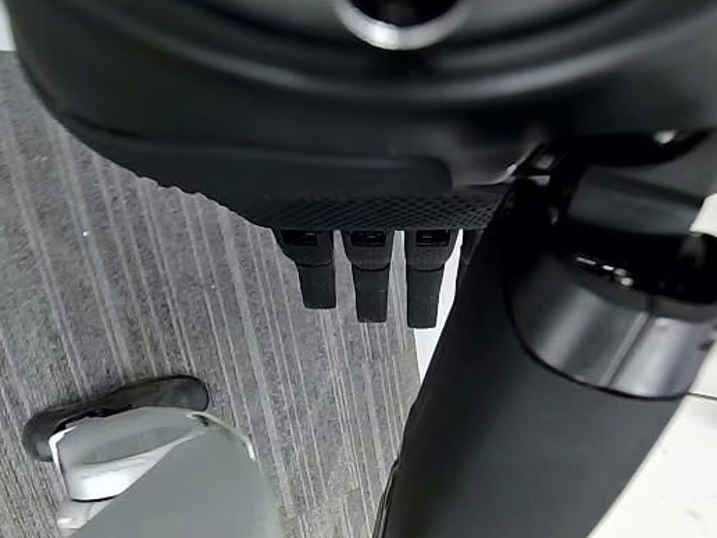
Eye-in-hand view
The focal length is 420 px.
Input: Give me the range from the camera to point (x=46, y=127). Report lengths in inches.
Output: 19.2
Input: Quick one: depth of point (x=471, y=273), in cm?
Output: 7.2
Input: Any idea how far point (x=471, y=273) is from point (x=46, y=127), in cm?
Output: 55.5
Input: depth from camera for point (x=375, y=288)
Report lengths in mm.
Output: 170
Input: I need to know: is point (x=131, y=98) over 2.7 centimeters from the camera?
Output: Yes.
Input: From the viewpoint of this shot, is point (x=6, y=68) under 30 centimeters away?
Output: No.
